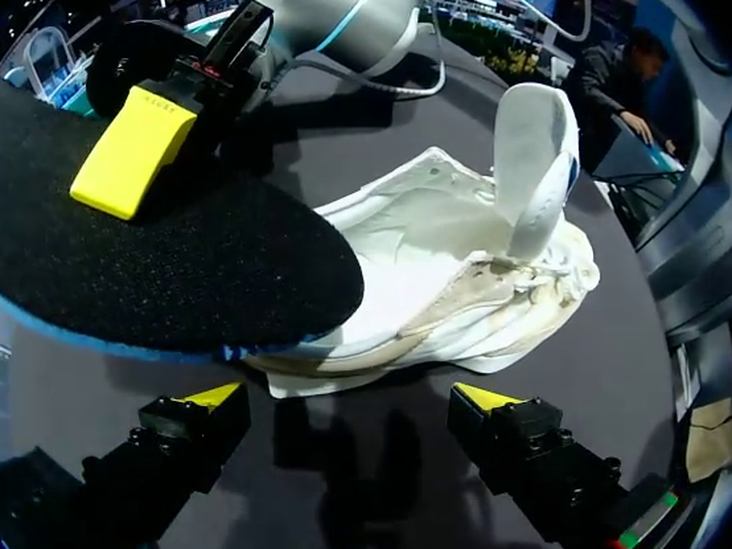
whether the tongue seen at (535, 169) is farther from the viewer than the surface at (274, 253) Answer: yep
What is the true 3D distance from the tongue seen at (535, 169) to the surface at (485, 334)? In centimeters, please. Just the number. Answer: 9
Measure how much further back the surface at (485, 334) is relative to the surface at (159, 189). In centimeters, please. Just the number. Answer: 8
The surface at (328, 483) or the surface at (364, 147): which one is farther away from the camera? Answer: surface at (364, 147)
